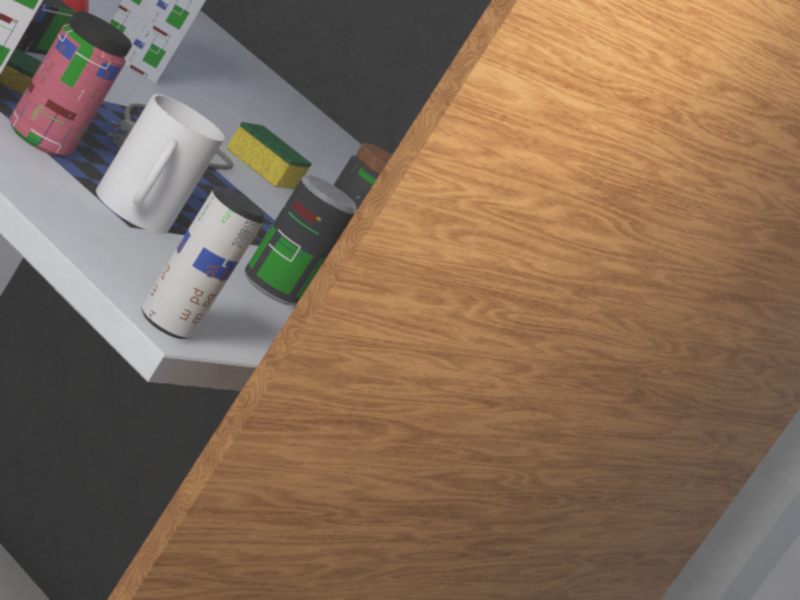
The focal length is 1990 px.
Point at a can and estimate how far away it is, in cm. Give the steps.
Pixel: (300, 240)
Endpoints: (265, 294), (334, 186)
Apparent span = √((334 - 265)² + (294 - 186)²) = 128 px
Physical span ≈ 13.1 cm
Distance = focal length × physical span / apparent span = 1990 × 13.1 / 128 = 203.7 cm
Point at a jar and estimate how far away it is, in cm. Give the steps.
Pixel: (70, 84)
Endpoints: (34, 146), (107, 22)
Apparent span = √((107 - 34)² + (146 - 22)²) = 144 px
Physical span ≈ 14.6 cm
Distance = focal length × physical span / apparent span = 1990 × 14.6 / 144 = 201.8 cm
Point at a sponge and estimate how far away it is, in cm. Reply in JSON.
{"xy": [268, 155], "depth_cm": 244.1}
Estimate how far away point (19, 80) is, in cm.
214.8
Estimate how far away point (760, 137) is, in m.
1.999
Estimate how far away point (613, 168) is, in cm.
182.4
